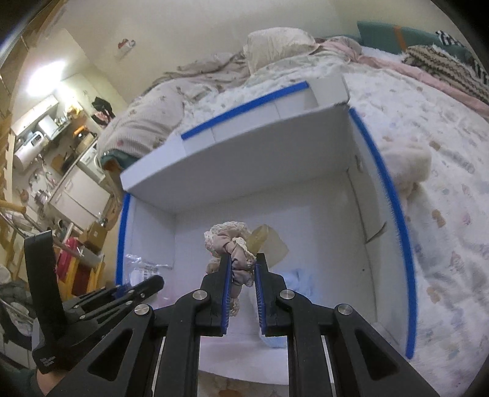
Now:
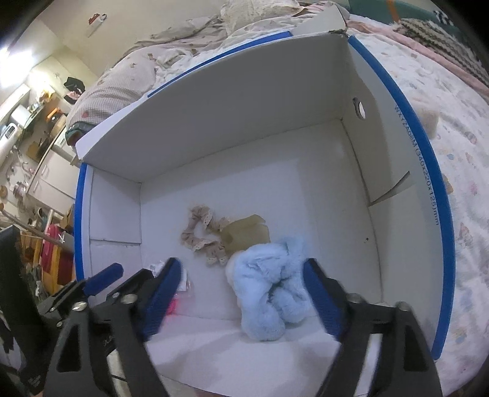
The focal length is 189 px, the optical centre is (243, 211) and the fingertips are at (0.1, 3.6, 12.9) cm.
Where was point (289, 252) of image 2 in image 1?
[300, 279]
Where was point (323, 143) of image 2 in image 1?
[331, 191]
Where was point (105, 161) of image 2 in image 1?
[147, 195]
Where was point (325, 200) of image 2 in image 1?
[330, 239]
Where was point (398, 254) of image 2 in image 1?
[384, 281]
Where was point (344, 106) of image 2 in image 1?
[348, 160]
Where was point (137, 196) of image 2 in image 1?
[173, 227]
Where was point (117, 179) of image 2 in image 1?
[156, 210]
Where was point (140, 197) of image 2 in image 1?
[174, 228]
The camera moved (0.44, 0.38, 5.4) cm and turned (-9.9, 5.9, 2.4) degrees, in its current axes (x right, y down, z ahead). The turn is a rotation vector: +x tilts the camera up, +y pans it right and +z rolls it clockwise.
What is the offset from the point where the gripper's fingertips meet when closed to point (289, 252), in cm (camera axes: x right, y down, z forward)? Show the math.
Same point in image 1: (300, 279)
Lens distortion: too large to triangulate
Estimated depth ≈ 15.8 cm
Right of the camera ≈ 4.1 cm
Down from the camera ≈ 3.5 cm
From the fingertips = (right, down, depth) - fingertips = (4.1, 3.5, 15.8) - (0.1, 3.6, 12.9) = (4.0, -0.1, 2.9) cm
Would the fingertips close on that exact spot? no
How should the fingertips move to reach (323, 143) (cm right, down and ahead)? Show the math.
Same point in image 1: (331, 191)
Lens distortion: large, but it has little effect on this depth
Corrected for the turn = (331, 191) rotated by (9.9, -5.9, -2.4) degrees = (309, 155)
Parallax in x = 309 - 323 = -14 px
Pixels from centre = 309 - 243 = 66 px
Depth = (focal length * move right - pixels from centre * move ahead) / parallax = (189 * 0.44 - 66 * 5.4) / (-14) = (83.16 - 356.4) / (-14) = -273.24 / (-14) = 19.5 cm
Right of the camera ≈ 9.4 cm
Down from the camera ≈ -8.0 cm
From the fingertips = (right, down, depth) - fingertips = (9.4, -8.0, 19.5) - (0.1, 3.6, 12.9) = (9.3, -11.6, 6.6) cm
Would the fingertips close on that exact spot? no
